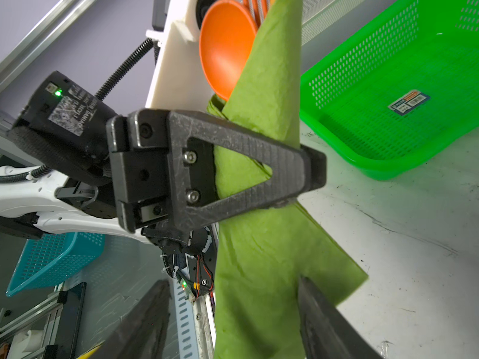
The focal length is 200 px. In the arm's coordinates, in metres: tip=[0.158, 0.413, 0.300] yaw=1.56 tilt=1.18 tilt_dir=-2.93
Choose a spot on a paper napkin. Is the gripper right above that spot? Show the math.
Paper napkin: at (261, 248)
Going straight down, the gripper lands at: (320, 321)
Error right in the image ≈ 0.020 m (measured parallel to the ground, though from here the point appears left of the landing spot)
Error up in the image ≈ 0.012 m
Image right, in the arm's axes = (cos(yaw), sin(yaw)) = (cos(1.56), sin(1.56)) = (0.011, 1.000)
Image up, in the arm's axes = (-sin(yaw), cos(yaw)) = (-1.000, 0.011)
Move = error right × image right + error up × image up = 0.020 × (0.011, 1.000) + 0.012 × (-1.000, 0.011) = (-0.012, 0.020) m
New position = tip + move = (0.158, 0.413) + (-0.012, 0.020) = (0.146, 0.433) m
Distance to move = √((-0.012)² + 0.020²) = 0.023 m
Lined up (within 0.02 m)? 0.023 ≥ 0.02, so no
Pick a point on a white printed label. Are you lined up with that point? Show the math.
White printed label: at (69, 113)
Going straight down, the gripper lands at: (320, 321)
Error right in the image ≈ -0.095 m
Error up in the image ≈ 0.105 m
Image right, in the arm's axes = (cos(yaw), sin(yaw)) = (cos(1.56), sin(1.56)) = (0.011, 1.000)
Image up, in the arm's axes = (-sin(yaw), cos(yaw)) = (-1.000, 0.011)
Move = error right × image right + error up × image up = -0.095 × (0.011, 1.000) + 0.105 × (-1.000, 0.011) = (-0.106, -0.094) m
New position = tip + move = (0.158, 0.413) + (-0.106, -0.094) = (0.052, 0.319) m
Distance to move = √((-0.106)² + (-0.094)²) = 0.142 m
Lined up (within 0.02 m)? 0.142 ≥ 0.02, so no
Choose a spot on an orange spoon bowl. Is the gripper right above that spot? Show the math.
Orange spoon bowl: at (226, 51)
Going straight down, the gripper lands at: (320, 321)
Error right in the image ≈ 0.029 m (measured parallel to the ground, though from here the point appears left of the landing spot)
Error up in the image ≈ 0.085 m
Image right, in the arm's axes = (cos(yaw), sin(yaw)) = (cos(1.56), sin(1.56)) = (0.011, 1.000)
Image up, in the arm's axes = (-sin(yaw), cos(yaw)) = (-1.000, 0.011)
Move = error right × image right + error up × image up = 0.029 × (0.011, 1.000) + 0.085 × (-1.000, 0.011) = (-0.085, 0.030) m
New position = tip + move = (0.158, 0.413) + (-0.085, 0.030) = (0.073, 0.443) m
Distance to move = √((-0.085)² + 0.030²) = 0.090 m
Lined up (within 0.02 m)? 0.090 ≥ 0.02, so no
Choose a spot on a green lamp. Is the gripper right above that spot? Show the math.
Green lamp: at (57, 91)
Going straight down, the gripper lands at: (320, 321)
Error right in the image ≈ -0.094 m
Error up in the image ≈ 0.113 m
Image right, in the arm's axes = (cos(yaw), sin(yaw)) = (cos(1.56), sin(1.56)) = (0.011, 1.000)
Image up, in the arm's axes = (-sin(yaw), cos(yaw)) = (-1.000, 0.011)
Move = error right × image right + error up × image up = -0.094 × (0.011, 1.000) + 0.113 × (-1.000, 0.011) = (-0.114, -0.093) m
New position = tip + move = (0.158, 0.413) + (-0.114, -0.093) = (0.044, 0.320) m
Distance to move = √((-0.114)² + (-0.093)²) = 0.147 m
Lined up (within 0.02 m)? 0.147 ≥ 0.02, so no
